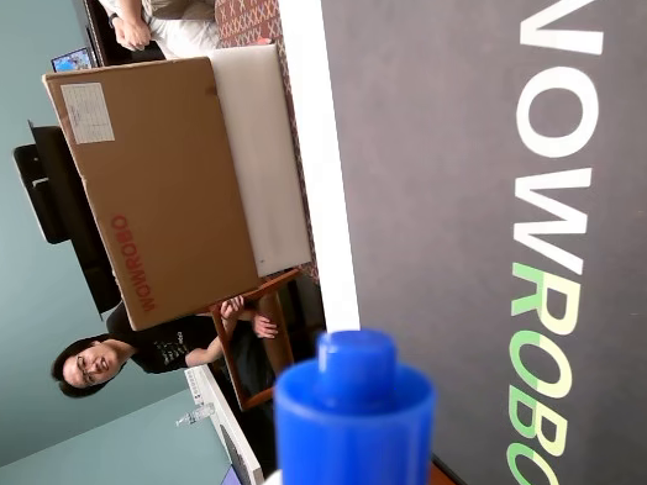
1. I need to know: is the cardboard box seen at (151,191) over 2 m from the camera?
No.
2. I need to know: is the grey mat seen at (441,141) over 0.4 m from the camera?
No.
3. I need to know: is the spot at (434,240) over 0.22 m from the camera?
Yes.
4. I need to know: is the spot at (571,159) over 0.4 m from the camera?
No.
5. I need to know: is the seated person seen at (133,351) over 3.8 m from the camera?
No.
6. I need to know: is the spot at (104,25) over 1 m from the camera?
Yes.
